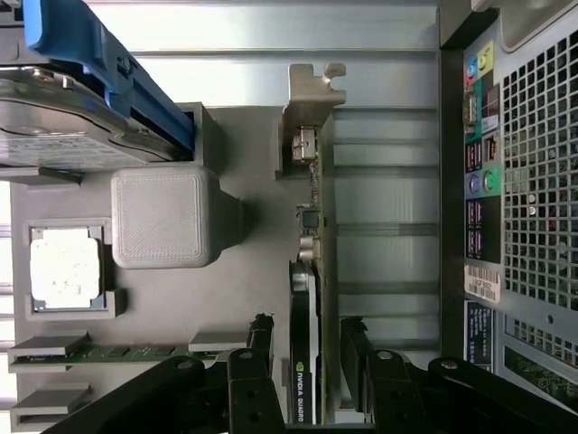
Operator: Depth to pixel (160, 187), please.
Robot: 10.0 cm
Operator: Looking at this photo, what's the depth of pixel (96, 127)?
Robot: 12.9 cm
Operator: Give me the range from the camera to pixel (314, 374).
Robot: 16.4 cm
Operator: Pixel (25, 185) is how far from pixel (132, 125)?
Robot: 16.1 cm
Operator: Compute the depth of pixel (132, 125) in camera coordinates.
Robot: 13.5 cm
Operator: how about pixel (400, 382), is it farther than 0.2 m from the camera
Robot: No
